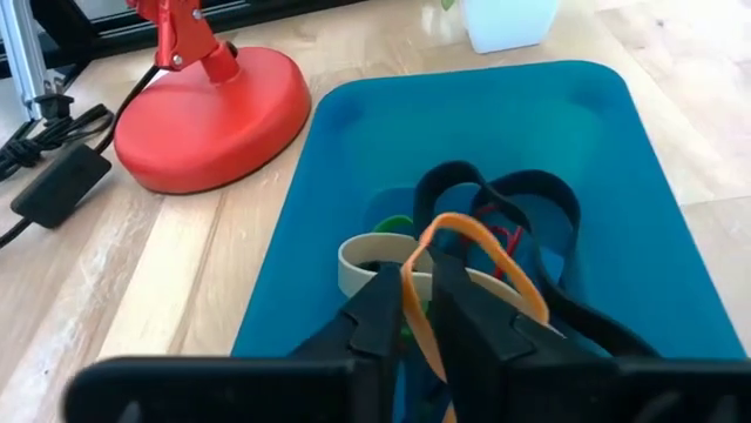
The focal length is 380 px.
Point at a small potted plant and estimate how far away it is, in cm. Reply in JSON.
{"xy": [507, 24], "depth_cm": 27.0}
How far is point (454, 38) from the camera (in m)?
0.319
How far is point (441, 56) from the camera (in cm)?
30.5
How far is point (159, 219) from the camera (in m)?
0.248
